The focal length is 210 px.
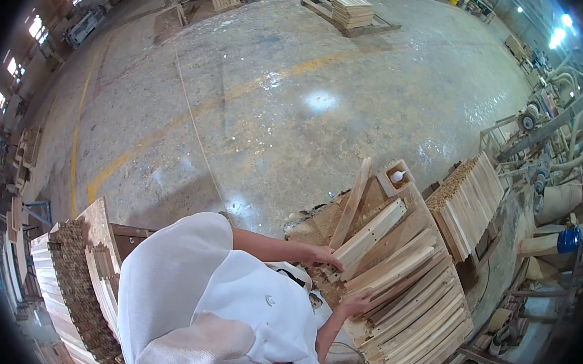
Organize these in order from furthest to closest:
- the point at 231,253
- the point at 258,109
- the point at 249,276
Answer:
the point at 258,109 > the point at 249,276 > the point at 231,253

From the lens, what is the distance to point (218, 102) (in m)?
1.701

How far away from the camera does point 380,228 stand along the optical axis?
625mm

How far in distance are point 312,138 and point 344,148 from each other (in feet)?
0.881

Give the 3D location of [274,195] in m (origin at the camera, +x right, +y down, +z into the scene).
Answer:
(-0.122, 0.099, 1.494)

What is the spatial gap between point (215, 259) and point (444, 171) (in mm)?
2031

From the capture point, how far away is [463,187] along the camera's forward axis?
102.8 cm

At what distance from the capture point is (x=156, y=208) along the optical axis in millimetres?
1441

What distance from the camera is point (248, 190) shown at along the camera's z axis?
1504 mm

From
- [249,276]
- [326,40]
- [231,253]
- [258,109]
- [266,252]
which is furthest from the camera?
[326,40]

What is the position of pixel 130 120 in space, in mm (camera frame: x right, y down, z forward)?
(-1791, -681, 1681)

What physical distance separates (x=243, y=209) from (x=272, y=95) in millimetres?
1024

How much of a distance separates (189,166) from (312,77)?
54.29 inches

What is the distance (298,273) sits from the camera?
2.038 feet

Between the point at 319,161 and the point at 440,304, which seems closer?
the point at 440,304

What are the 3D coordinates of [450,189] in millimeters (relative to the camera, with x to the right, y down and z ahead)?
(1092, 56, 1100)

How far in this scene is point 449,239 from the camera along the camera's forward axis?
0.999 m

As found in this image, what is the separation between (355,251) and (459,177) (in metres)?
1.198

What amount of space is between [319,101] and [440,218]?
4.410 ft

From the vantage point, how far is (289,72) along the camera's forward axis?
178.1 centimetres

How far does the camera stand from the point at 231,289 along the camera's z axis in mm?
182

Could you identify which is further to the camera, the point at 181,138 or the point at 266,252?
the point at 181,138
